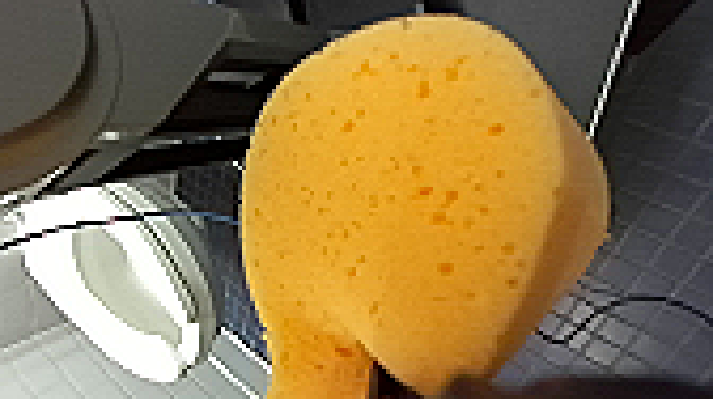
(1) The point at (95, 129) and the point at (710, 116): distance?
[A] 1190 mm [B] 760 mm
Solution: B
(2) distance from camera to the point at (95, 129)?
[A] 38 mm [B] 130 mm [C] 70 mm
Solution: B
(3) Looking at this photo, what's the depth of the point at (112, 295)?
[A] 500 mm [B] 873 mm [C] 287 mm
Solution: B
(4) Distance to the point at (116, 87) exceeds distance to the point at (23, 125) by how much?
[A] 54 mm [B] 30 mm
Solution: B
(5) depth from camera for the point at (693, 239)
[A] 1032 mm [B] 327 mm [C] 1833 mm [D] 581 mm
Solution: D
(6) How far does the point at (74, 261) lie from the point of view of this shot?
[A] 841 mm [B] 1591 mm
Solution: A
